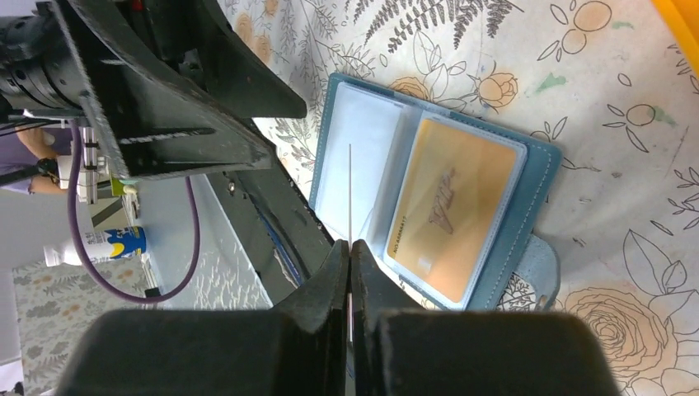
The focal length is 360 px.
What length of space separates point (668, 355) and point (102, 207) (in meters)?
2.91

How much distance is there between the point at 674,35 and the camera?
121 millimetres

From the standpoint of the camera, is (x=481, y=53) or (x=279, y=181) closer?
(x=481, y=53)

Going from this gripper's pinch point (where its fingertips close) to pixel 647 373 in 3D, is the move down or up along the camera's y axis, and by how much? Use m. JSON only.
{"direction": "down", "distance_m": 0.049}

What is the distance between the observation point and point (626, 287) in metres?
0.14

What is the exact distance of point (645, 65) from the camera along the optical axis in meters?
0.13

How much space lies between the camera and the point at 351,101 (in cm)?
21.9

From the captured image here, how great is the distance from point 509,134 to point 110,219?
276.7cm

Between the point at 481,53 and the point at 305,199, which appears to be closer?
the point at 481,53

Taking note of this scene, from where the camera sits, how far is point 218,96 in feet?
0.87

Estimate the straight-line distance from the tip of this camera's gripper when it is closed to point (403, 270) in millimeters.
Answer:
75

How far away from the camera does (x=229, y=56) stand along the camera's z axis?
24.9 cm

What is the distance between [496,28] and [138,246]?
76.8 centimetres

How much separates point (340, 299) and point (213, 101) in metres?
0.15

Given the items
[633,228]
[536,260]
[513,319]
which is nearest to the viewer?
[513,319]

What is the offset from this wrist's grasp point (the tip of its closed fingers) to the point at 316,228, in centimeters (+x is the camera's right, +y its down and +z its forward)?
(-2.8, 0.3, 14.0)

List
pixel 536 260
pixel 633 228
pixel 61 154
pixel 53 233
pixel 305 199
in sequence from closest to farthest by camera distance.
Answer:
1. pixel 633 228
2. pixel 536 260
3. pixel 305 199
4. pixel 61 154
5. pixel 53 233

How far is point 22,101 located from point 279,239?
204mm

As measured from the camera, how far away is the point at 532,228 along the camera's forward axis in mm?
160

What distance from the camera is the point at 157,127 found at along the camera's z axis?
196 millimetres

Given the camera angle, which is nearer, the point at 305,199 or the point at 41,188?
the point at 305,199

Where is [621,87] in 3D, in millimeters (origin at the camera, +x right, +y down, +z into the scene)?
(102, -44, 134)

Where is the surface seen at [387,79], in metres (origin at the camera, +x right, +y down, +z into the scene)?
(0.021, -0.075, 0.217)

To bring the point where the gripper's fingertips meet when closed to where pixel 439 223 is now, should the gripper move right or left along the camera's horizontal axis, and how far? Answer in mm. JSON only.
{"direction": "right", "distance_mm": 47}

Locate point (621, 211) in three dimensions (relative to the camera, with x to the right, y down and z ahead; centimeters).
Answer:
(10.6, 0.4, 13.9)

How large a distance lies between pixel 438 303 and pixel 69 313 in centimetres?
224.5

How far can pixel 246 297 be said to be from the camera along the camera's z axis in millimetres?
398
